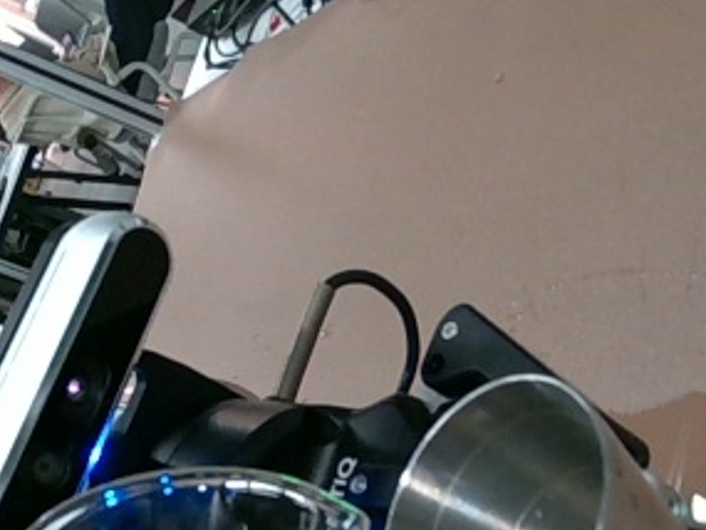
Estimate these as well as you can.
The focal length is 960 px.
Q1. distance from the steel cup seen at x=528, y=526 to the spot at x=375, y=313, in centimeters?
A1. 48.6 centimeters

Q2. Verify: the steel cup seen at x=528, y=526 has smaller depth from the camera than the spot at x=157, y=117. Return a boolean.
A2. true

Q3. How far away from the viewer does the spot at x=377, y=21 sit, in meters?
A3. 0.835 meters

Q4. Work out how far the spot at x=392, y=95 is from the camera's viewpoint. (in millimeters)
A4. 751 millimeters

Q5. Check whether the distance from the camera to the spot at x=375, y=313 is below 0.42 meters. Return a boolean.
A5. false

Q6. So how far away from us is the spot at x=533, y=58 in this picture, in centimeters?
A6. 58.9 centimeters

